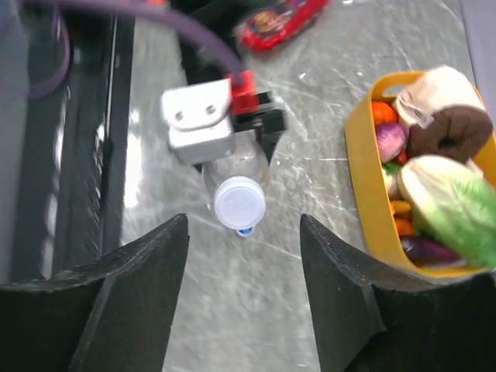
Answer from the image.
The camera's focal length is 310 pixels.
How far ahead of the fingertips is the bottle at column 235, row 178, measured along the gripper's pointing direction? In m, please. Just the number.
0.044
